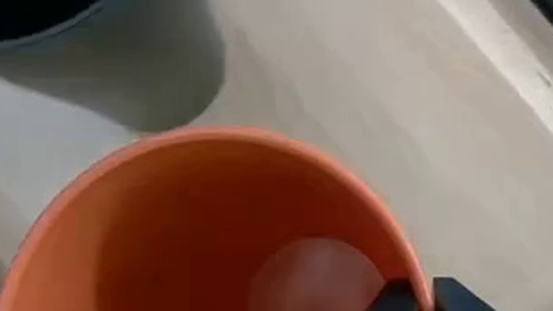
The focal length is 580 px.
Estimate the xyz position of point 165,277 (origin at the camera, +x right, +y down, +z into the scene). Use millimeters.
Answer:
(-25, 28, 136)

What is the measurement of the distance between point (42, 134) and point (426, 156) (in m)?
0.275

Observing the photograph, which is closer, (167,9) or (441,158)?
(167,9)

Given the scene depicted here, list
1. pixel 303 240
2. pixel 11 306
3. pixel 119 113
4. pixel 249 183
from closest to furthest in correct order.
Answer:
1. pixel 11 306
2. pixel 249 183
3. pixel 303 240
4. pixel 119 113

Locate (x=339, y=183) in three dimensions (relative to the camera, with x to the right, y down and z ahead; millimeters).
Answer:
(11, 5, 96)

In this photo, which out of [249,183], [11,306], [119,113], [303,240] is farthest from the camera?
[119,113]

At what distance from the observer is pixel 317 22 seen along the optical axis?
0.263 metres

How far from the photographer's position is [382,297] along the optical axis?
0.093 metres

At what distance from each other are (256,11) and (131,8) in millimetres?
133

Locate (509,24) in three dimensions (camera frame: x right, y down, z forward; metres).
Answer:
(0.168, -0.096, 0.407)

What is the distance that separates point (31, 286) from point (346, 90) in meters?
0.178

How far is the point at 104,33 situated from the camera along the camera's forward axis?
0.139 meters

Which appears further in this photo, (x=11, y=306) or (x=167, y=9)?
(x=167, y=9)

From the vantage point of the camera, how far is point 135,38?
0.152m

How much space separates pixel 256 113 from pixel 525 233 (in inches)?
5.11

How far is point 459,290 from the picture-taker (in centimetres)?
9.4

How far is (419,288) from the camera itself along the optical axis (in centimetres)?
9.0

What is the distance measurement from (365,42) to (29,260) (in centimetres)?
19.1

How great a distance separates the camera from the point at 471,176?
24.9 centimetres

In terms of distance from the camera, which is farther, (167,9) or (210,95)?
(210,95)

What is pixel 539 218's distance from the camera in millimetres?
244

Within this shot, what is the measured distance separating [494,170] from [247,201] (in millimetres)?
158

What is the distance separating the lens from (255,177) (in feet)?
0.385
